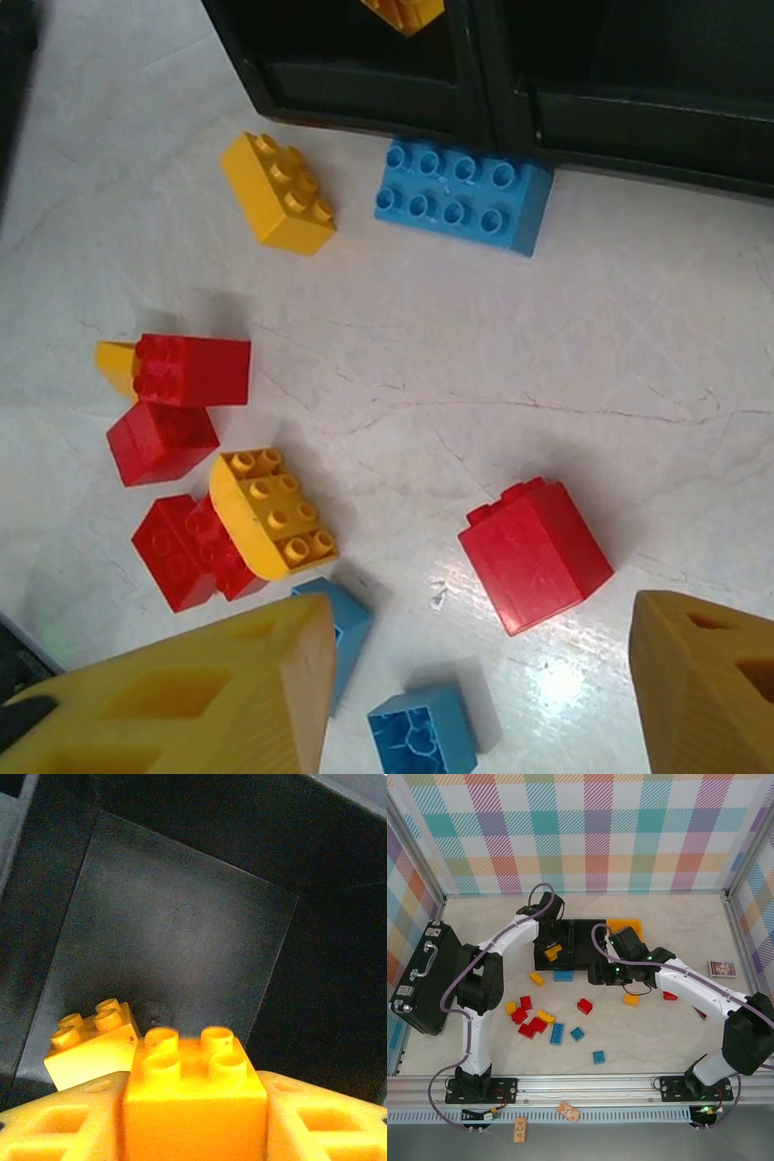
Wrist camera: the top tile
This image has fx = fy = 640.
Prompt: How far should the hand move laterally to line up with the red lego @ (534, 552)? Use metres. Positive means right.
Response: +0.02

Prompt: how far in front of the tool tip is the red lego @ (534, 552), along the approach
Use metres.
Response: 0.09

